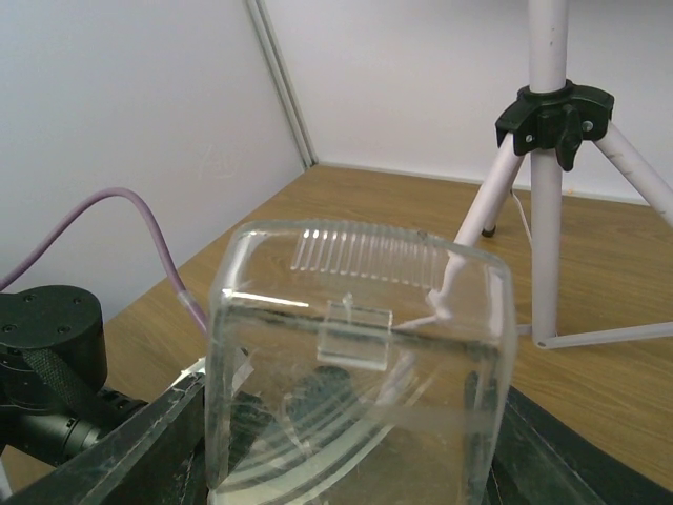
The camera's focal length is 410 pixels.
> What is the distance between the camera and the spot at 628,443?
~0.318 metres.
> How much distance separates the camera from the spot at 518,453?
~0.071 metres.
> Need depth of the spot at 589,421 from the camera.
~0.338 metres.
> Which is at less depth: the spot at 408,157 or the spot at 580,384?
The spot at 580,384.
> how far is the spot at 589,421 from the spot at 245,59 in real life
~0.784 metres.
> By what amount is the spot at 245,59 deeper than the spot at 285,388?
~0.720 metres.
